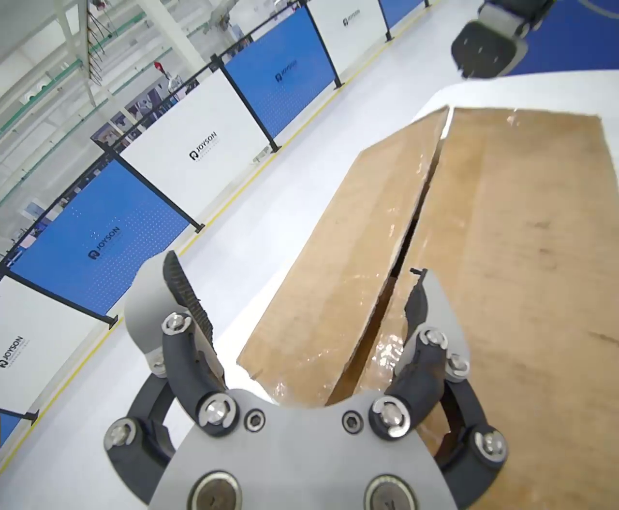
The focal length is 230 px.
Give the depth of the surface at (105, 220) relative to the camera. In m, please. 2.197 m
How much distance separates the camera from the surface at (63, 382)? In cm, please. 223.6 cm
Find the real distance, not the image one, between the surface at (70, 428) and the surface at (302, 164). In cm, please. 314.5 cm
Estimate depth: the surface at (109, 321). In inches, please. 94.2 in
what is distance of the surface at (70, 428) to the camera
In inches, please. 67.2 in
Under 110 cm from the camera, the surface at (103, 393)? Nope
